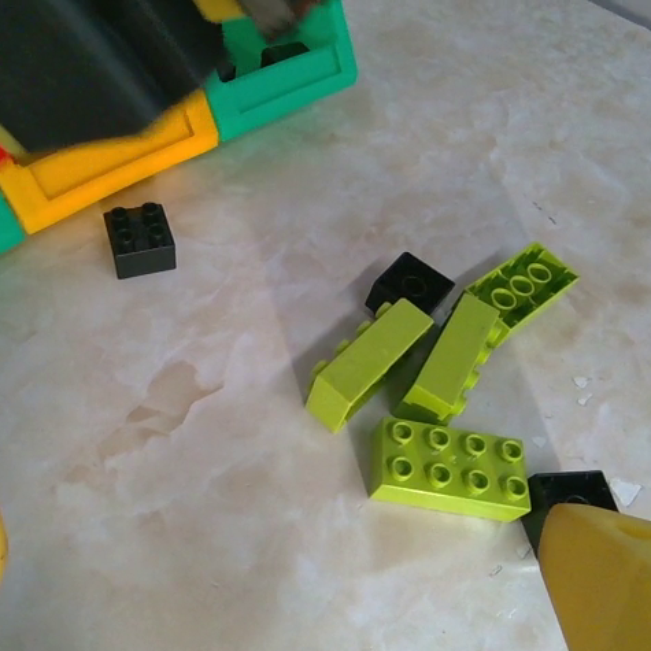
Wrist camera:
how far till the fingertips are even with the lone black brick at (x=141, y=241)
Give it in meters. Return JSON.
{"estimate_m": 0.199}
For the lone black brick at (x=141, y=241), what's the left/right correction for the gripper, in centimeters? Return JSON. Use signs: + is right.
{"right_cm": -6.7}
